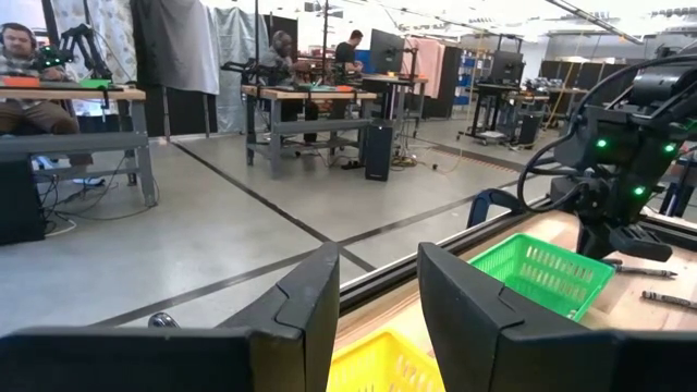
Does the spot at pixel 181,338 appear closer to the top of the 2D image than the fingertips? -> no
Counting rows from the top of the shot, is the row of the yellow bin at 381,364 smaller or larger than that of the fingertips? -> larger
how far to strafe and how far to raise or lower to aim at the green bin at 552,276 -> right 23.9 cm, then down 18.2 cm
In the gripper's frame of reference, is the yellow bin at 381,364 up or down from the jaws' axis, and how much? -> down 15.1 cm
